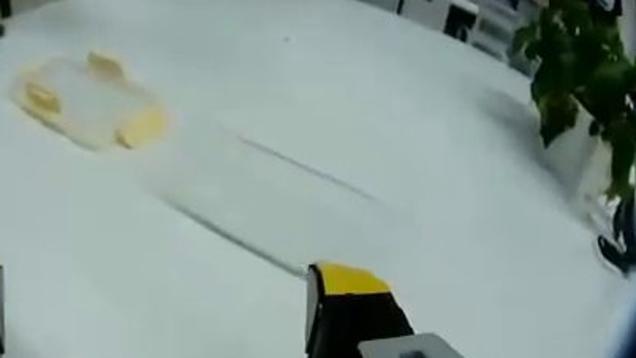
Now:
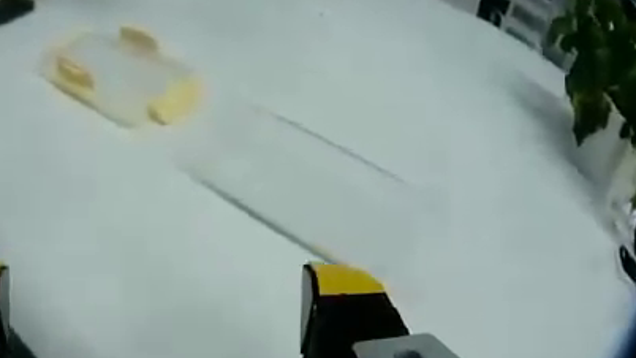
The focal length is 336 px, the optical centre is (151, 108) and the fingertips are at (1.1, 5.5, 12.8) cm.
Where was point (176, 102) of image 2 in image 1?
[143, 126]
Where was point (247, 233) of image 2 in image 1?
[223, 254]
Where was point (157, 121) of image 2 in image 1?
[123, 145]
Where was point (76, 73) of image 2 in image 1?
[45, 98]
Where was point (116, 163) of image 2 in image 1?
[84, 186]
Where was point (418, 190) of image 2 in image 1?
[390, 207]
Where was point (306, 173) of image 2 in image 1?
[276, 195]
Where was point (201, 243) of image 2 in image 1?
[175, 263]
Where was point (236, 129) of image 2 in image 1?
[203, 152]
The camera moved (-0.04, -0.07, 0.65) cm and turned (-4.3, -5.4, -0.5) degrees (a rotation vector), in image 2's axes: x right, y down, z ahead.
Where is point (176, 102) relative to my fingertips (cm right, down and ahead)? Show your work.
Match in image 1: (143, 126)
Lens distortion: small
With the camera's turn undone = (143, 126) rotated by (4.3, 5.4, 0.5) degrees = (175, 101)
Parallax in x = 175 - 176 = -1 px, too small to triangulate
Estimated depth ~ 32.3 cm
Right of the camera = (x - centre x) * depth / focal length = (176 - 151) * 32.3 / 336 = 2.4 cm
Down from the camera = (y - centre y) * depth / focal length = (102 - 108) * 32.3 / 336 = -0.6 cm
From the fingertips = (right, down, depth) - fingertips = (2.4, -0.6, 32.3) - (1.1, 5.5, 12.8) = (1.3, -6.1, 19.5) cm
Is that point where the fingertips would close? no
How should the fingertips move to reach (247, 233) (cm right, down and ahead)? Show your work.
Match in image 1: (223, 254)
Lens distortion: too large to triangulate
Estimated depth ~ 21.1 cm
Right of the camera ~ 6.6 cm
Down from the camera ~ 8.5 cm
From the fingertips = (right, down, depth) - fingertips = (6.6, 8.5, 21.1) - (1.1, 5.5, 12.8) = (5.5, 3.0, 8.3) cm
Is that point where the fingertips would close? no
